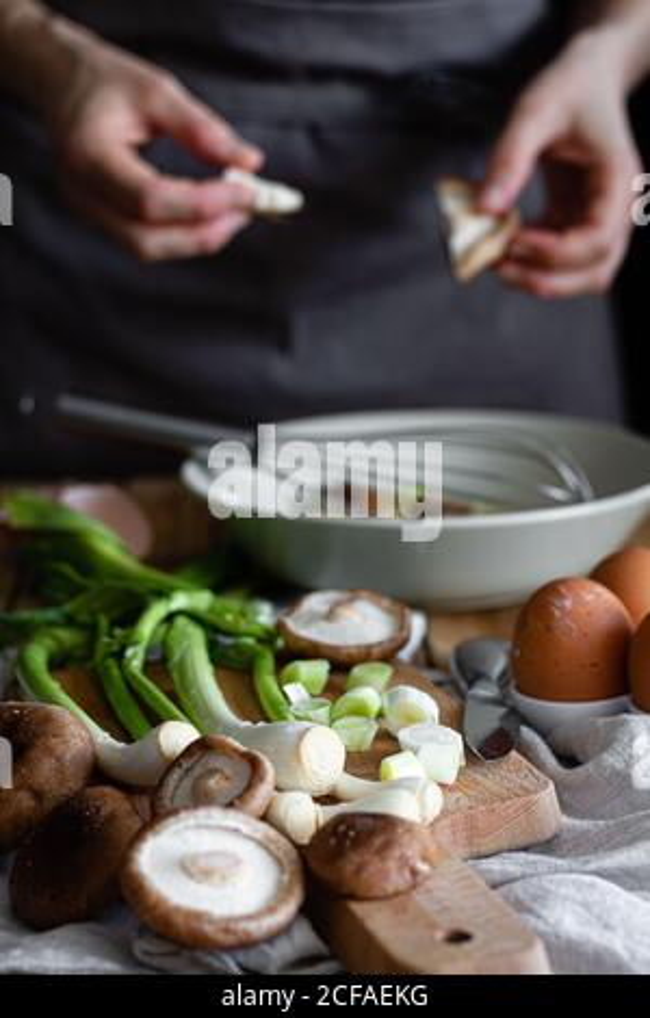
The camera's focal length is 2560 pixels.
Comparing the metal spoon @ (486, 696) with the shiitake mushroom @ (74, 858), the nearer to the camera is the shiitake mushroom.
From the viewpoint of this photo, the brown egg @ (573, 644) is 100.0 centimeters away.
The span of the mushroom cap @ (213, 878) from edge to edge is 6.0 centimeters.
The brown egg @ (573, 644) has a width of 4.5 centimeters.
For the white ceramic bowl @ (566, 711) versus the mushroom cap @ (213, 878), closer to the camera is the mushroom cap.
